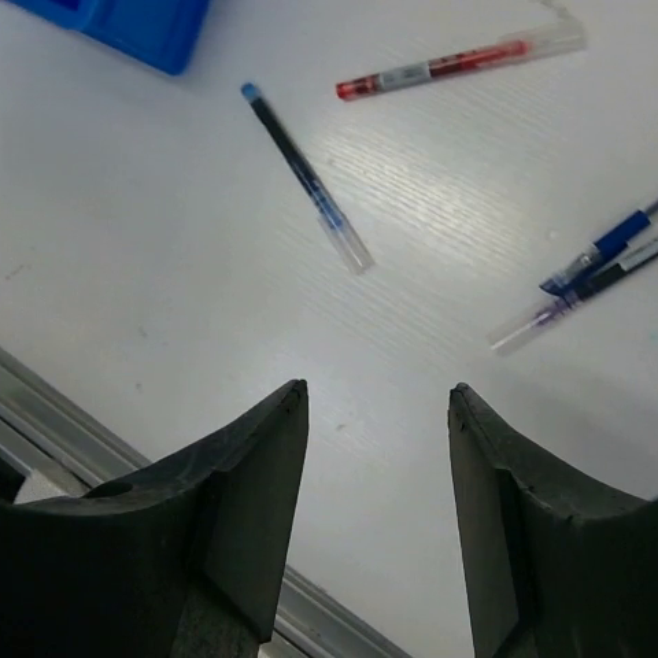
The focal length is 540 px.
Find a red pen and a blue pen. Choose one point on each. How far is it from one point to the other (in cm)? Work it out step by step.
Red pen: at (559, 37), depth: about 29.2 cm
Blue pen: at (335, 222), depth: about 33.5 cm
Offset across the image: about 15.8 cm
Depth offset = 33.5 - 29.2 = 4.3 cm
Distance = sqrt(offset across the image^2 + depth offset^2) = sqrt(15.8^2 + 4.3^2) = 16.4 cm
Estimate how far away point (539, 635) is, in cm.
6.5
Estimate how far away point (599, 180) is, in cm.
29.3
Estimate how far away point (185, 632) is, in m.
0.072
